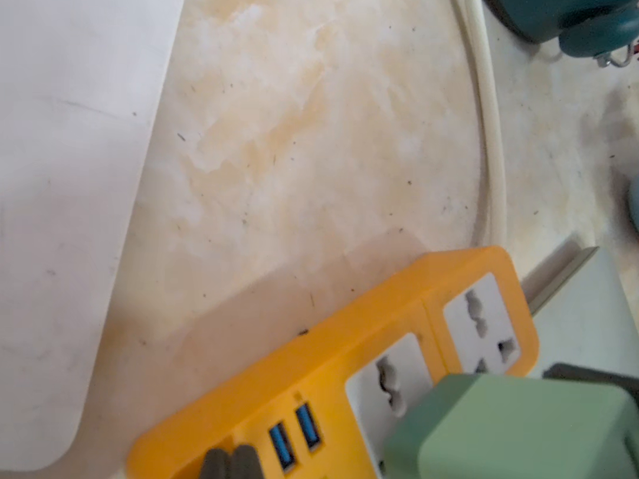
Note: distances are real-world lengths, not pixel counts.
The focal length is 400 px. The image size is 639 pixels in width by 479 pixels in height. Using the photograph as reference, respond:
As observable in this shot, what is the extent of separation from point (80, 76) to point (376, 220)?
0.128 m

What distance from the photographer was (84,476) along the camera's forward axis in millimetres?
99

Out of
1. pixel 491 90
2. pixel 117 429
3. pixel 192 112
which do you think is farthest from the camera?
pixel 491 90

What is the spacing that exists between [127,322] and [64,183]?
0.043 metres

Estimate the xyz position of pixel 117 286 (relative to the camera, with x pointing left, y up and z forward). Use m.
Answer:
(0.061, -0.013, 0.111)

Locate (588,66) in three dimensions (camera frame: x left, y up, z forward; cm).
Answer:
(-18.1, 11.3, 33.2)

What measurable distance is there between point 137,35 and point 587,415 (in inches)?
5.77

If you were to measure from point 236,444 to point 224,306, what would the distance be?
4.6 cm

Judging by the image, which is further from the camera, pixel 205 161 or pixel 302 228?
pixel 302 228

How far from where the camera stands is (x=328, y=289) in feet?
0.532

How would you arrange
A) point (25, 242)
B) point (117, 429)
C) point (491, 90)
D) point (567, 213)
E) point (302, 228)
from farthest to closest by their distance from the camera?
1. point (567, 213)
2. point (491, 90)
3. point (302, 228)
4. point (117, 429)
5. point (25, 242)

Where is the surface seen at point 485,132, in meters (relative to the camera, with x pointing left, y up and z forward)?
(-0.084, 0.053, 0.238)

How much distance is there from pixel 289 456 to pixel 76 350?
2.46 inches

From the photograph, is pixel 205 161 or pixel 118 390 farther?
pixel 205 161

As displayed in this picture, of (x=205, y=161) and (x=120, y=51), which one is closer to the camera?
(x=120, y=51)

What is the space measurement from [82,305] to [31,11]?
7.5cm

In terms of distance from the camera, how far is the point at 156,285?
11.9 cm

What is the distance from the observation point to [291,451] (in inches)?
4.25

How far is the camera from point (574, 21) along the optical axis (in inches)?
10.35

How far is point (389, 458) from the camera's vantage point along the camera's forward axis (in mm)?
118

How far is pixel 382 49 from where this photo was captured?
20.1 centimetres

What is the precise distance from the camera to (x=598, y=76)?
1.111 feet

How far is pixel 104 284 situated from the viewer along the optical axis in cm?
9.6
